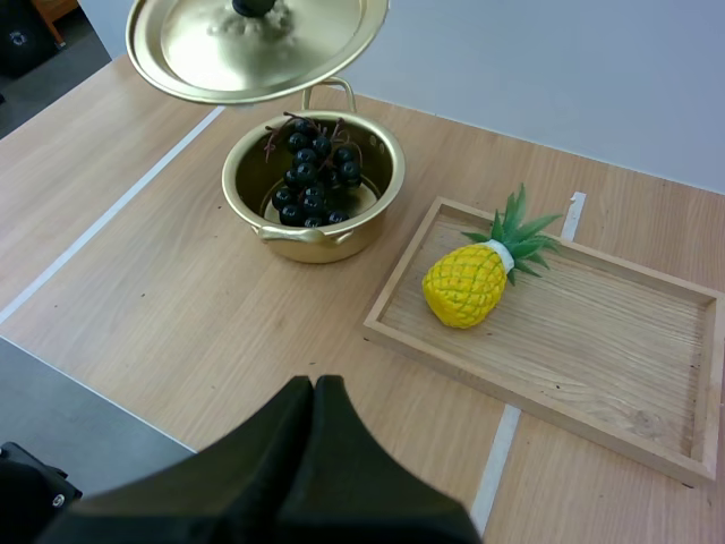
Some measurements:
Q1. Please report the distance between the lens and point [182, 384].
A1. 362 mm

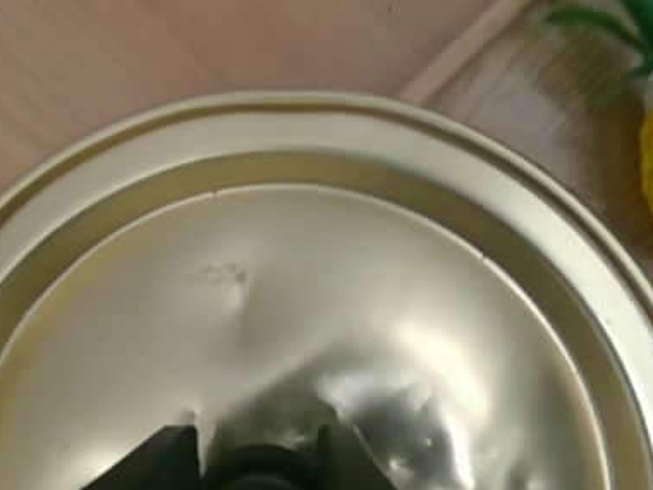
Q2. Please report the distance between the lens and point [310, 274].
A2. 152 mm

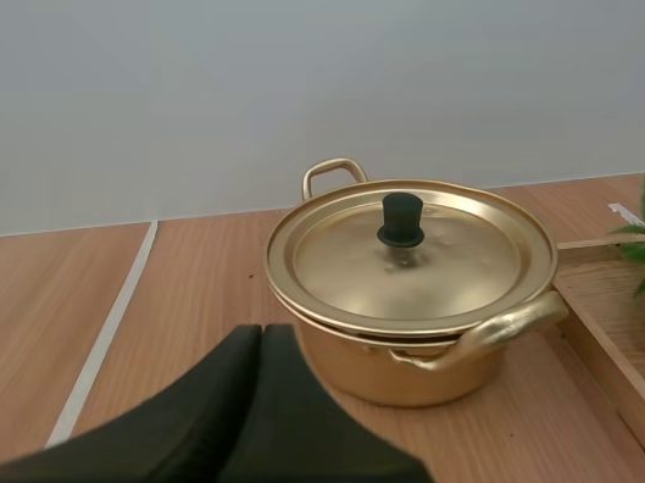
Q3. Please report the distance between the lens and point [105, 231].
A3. 488 mm

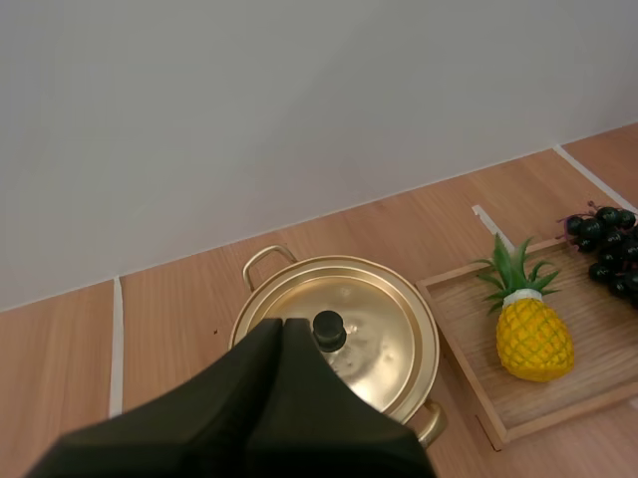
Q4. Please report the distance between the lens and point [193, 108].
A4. 346 mm

